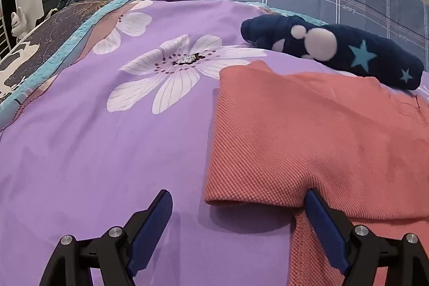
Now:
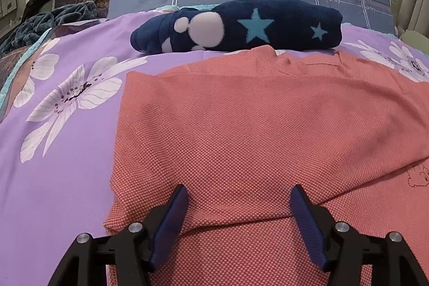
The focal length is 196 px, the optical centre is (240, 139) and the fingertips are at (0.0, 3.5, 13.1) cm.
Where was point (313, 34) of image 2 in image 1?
[402, 76]
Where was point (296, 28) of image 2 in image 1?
[391, 67]
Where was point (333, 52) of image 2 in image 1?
[412, 94]
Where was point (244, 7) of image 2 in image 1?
[352, 35]
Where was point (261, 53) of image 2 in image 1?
[372, 84]
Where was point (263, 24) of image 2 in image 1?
[368, 56]
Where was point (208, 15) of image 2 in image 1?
[325, 32]
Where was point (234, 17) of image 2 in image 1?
[346, 42]
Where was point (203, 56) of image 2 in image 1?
[322, 69]
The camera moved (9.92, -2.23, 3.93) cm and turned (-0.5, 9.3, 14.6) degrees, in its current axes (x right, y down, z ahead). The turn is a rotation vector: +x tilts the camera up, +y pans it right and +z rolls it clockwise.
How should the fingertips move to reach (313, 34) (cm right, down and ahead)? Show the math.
Same point in image 1: (402, 76)
Lens distortion: too large to triangulate
Estimated depth ≈ 24.5 cm
Right of the camera ≈ 10.9 cm
Down from the camera ≈ -15.5 cm
Offset = (right, down, depth) - fingertips = (10.9, -15.5, 24.5) - (0.0, 3.5, 13.1) = (10.9, -19.0, 11.4) cm
If I closed now, would that point be between the fingertips? no
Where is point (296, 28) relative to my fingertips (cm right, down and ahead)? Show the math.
Same point in image 1: (391, 67)
Lens distortion: too large to triangulate
Estimated depth ≈ 24.6 cm
Right of the camera ≈ 8.4 cm
Down from the camera ≈ -16.3 cm
Offset = (right, down, depth) - fingertips = (8.4, -16.3, 24.6) - (0.0, 3.5, 13.1) = (8.4, -19.8, 11.5) cm
If I closed now, would that point be between the fingertips? no
